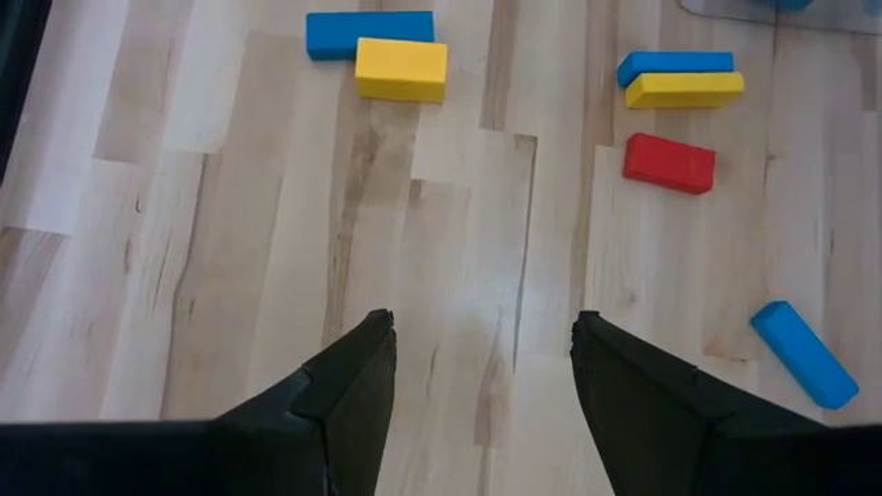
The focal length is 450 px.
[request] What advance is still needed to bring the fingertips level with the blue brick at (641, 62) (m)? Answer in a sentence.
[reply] Measured along the approach axis, the fingertips are short of the blue brick at (641, 62) by 0.245 m.
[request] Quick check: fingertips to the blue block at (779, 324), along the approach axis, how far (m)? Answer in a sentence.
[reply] In the pointing direction, the distance still to close between the jaws and the blue block at (779, 324) is 0.173 m.
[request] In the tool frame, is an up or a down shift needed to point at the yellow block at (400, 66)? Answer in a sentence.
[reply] In gripper coordinates, pointing straight at the yellow block at (400, 66) requires the gripper to move up.
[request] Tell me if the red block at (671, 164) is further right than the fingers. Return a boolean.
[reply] true
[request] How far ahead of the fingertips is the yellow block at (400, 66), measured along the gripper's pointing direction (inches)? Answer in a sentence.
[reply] In the pointing direction, the distance still to close between the jaws and the yellow block at (400, 66) is 8.9 in.
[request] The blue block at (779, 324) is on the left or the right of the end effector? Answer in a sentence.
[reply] With the gripper as reference, the blue block at (779, 324) sits to the right.
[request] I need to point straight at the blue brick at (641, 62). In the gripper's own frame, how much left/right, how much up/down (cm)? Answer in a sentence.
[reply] Aligning the claw with the blue brick at (641, 62) in gripper coordinates takes 12.8 cm to the right and 7.5 cm up.
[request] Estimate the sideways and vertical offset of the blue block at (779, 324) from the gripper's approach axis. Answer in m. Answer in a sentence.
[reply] Aligning the claw with the blue block at (779, 324) in the gripper's frame takes 0.220 m to the right and 0.095 m down.
